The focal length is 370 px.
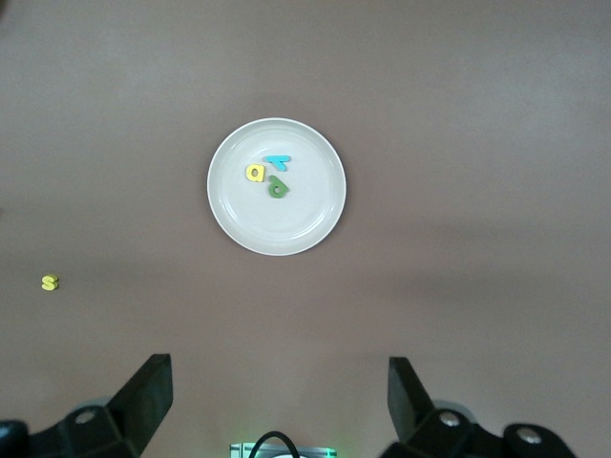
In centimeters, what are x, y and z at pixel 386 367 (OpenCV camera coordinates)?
(13.4, 23.5, 63.0)

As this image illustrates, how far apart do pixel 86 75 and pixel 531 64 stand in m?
0.62

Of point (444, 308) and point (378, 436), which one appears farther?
point (378, 436)

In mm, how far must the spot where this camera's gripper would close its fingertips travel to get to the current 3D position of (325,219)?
395

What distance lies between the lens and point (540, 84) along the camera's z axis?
51.2 centimetres

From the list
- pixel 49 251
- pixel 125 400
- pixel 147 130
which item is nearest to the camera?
pixel 125 400

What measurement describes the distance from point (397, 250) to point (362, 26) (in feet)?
1.06

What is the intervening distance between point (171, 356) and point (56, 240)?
262mm

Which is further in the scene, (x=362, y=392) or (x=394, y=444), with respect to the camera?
(x=362, y=392)

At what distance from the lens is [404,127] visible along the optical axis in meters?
0.53

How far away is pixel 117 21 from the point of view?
0.50m

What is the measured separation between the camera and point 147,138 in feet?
1.76

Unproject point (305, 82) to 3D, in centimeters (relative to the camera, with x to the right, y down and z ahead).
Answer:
(-0.4, -20.7, 51.5)

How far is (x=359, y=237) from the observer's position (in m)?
0.57

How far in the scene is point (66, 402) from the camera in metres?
0.65

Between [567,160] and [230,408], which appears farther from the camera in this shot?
[230,408]

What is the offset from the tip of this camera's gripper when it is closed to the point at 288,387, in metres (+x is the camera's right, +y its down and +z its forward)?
(-0.023, 0.215, 0.479)

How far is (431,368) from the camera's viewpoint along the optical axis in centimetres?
62.9

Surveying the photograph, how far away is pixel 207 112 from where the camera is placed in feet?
1.73

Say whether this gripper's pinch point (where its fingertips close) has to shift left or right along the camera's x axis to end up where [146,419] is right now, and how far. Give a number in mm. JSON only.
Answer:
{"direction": "left", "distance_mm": 45}

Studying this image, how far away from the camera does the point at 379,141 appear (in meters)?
0.53

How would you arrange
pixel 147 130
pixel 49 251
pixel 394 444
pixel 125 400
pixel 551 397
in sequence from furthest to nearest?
pixel 551 397, pixel 49 251, pixel 147 130, pixel 125 400, pixel 394 444

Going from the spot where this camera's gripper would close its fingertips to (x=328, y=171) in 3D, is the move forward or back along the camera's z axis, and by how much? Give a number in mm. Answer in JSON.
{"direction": "forward", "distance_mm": 371}

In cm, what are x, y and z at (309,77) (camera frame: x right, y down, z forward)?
(0.3, -21.3, 51.3)

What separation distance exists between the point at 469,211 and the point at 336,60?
29.5 cm

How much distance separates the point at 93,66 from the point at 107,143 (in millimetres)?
106

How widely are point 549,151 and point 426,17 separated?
262 mm
